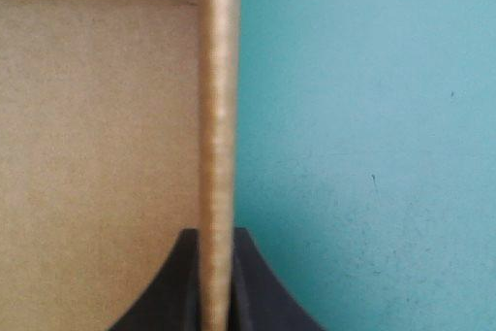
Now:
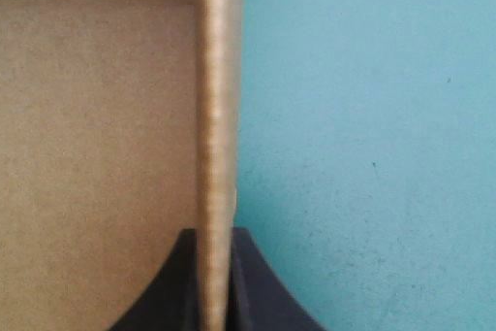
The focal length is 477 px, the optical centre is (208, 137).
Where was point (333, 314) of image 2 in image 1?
[327, 324]
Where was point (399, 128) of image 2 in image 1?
[400, 141]
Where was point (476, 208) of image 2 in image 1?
[476, 223]
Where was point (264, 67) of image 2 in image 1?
[270, 80]
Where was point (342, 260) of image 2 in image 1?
[338, 271]
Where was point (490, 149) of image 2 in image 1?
[493, 165]
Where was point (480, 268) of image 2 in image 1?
[477, 284]
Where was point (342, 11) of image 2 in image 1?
[348, 25]
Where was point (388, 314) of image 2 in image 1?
[382, 327]
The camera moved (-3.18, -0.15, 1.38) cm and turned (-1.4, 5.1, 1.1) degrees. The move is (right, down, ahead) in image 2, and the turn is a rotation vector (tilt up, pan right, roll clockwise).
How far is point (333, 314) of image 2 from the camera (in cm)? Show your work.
Match in image 1: (327, 324)
Lens distortion: small
With the camera's turn undone = (327, 324) rotated by (1.4, -5.1, -1.1) degrees = (285, 306)
Disparity in x = 285 - 333 = -48 px
Pixels from centre = 285 - 208 = 77 px
Depth = (focal length · move right - pixels from centre · move ahead) / disparity = (477 · (-3.18) - 77 · 1.38) / (-48) = (-1516.86 - 106.26) / (-48) = -1623.12 / (-48) = 33.8 cm
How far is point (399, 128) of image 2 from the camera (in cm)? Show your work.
Match in image 1: (400, 141)
Lens distortion: small
With the camera's turn undone = (400, 141) rotated by (1.4, -5.1, -1.1) degrees = (352, 126)
Disparity in x = 352 - 399 = -47 px
Pixels from centre = 352 - 208 = 144 px
Depth = (focal length · move right - pixels from centre · move ahead) / disparity = (477 · (-3.18) - 144 · 1.38) / (-47) = (-1516.86 - 198.72) / (-47) = -1715.58 / (-47) = 36.5 cm
